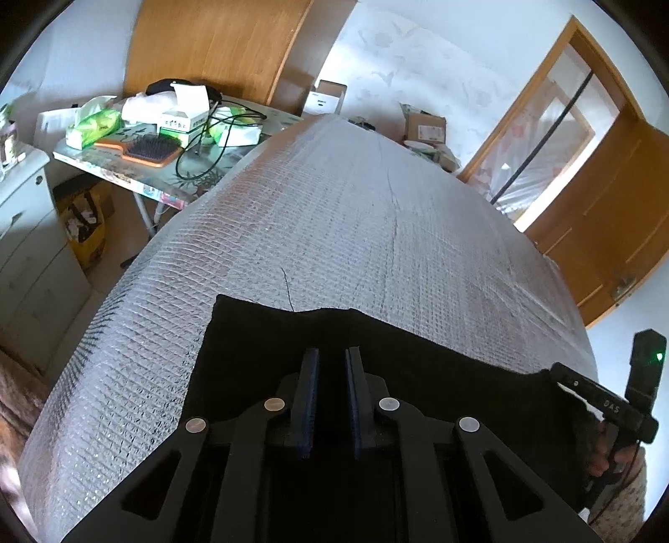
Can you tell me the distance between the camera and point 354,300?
0.568 feet

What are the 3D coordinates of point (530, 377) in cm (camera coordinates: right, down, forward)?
(21.0, 9.6, 20.3)

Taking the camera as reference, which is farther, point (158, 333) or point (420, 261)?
point (420, 261)

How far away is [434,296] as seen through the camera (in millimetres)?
212

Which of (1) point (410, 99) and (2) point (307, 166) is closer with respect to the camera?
(2) point (307, 166)

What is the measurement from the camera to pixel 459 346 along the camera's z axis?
187 mm

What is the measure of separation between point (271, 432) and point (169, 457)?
0.033 m

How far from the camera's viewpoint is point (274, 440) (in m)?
0.066

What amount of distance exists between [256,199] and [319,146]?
164 mm

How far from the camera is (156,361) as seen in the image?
0.106m

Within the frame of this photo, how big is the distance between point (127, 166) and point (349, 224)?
1.453 ft

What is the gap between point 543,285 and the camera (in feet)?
1.307

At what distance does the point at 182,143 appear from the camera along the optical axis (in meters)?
0.398

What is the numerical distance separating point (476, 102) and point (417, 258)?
4.387 ft

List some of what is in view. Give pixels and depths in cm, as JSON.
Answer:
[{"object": "cluttered folding side table", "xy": [138, 171], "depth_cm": 33.1}, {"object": "black cloth garment", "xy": [268, 347], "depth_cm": 13.0}, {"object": "pale grey quilted textured spread", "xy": [376, 234], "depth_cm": 23.0}, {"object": "orange-framed hairbrush", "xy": [149, 149], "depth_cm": 35.5}]

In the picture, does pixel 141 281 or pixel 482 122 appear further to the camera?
pixel 482 122

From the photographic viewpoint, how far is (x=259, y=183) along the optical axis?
0.210 meters

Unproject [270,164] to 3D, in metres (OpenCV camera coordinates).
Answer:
(-0.063, -0.124, 0.236)
